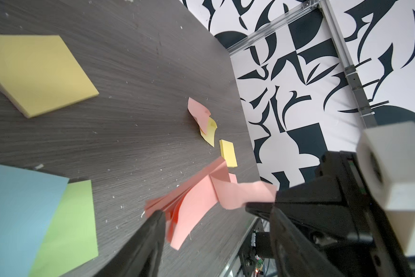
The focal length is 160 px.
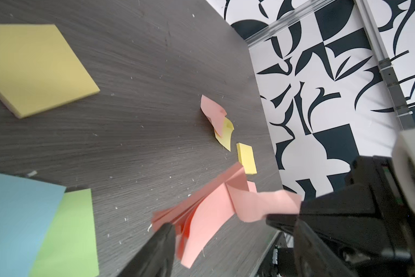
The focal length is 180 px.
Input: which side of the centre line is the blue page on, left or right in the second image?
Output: left
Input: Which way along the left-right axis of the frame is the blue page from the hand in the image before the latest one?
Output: left
